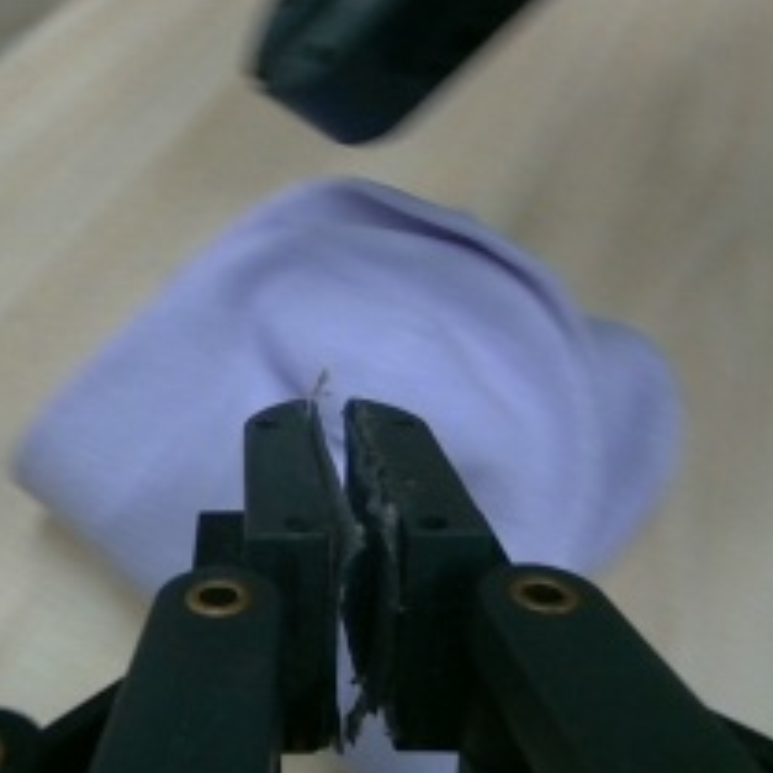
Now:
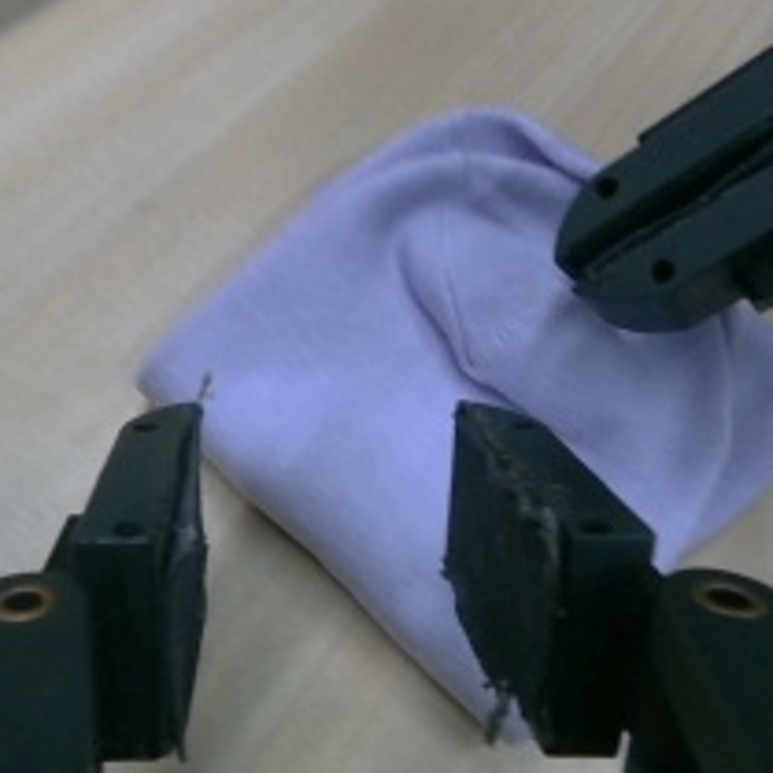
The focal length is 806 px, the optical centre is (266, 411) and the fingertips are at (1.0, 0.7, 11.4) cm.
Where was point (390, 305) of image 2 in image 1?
[251, 375]
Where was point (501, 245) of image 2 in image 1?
[354, 305]
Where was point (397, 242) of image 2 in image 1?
[254, 312]
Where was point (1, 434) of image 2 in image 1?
out of view
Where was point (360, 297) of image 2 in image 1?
[223, 369]
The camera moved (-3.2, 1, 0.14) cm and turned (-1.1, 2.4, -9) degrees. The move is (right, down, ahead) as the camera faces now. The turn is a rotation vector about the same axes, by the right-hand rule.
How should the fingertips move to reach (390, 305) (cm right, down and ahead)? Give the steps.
Same point in image 1: (251, 375)
Lens distortion: small
With the camera's turn undone = (251, 375) rotated by (1.1, -2.4, 9) degrees = (224, 355)
Parallax in x = 224 − 390 = -166 px
Pixels from centre = 224 − 266 = -42 px
Depth = (focal length × move right − pixels from centre × move ahead) / parallax = (806 × (-3.2) − (-42) × 0.14) / (-166) = (-2579.2 − (-5.88)) / (-166) = -2573.32 / (-166) = 15.5 cm
Right of the camera = (x − centre x) × depth / focal length = (390 − 266) × 15.5 / 806 = 2.4 cm
Down from the camera = (y − centre y) × depth / focal length = (305 − 411) × 15.5 / 806 = -2.0 cm
From the fingertips = (right, down, depth) − fingertips = (2.4, -2.0, 15.5) − (1.0, 0.7, 11.4) = (1.4, -2.7, 4.1) cm
Would closing now pinch that exact spot? no
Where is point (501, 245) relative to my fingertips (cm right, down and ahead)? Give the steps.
Same point in image 1: (354, 305)
Lens distortion: small
With the camera's turn undone = (354, 305) rotated by (1.1, -2.4, 9) degrees = (337, 302)
Parallax in x = 337 − 501 = -164 px
Pixels from centre = 337 − 266 = 71 px
Depth = (focal length × move right − pixels from centre × move ahead) / parallax = (806 × (-3.2) − 71 × 0.14) / (-164) = (-2579.2 − 9.94) / (-164) = -2589.14 / (-164) = 15.8 cm
Right of the camera = (x − centre x) × depth / focal length = (501 − 266) × 15.8 / 806 = 4.6 cm
Down from the camera = (y − centre y) × depth / focal length = (245 − 411) × 15.8 / 806 = -3.3 cm
From the fingertips = (right, down, depth) − fingertips = (4.6, -3.3, 15.8) − (1.0, 0.7, 11.4) = (3.6, -4.0, 4.4) cm
Would closing now pinch that exact spot? no
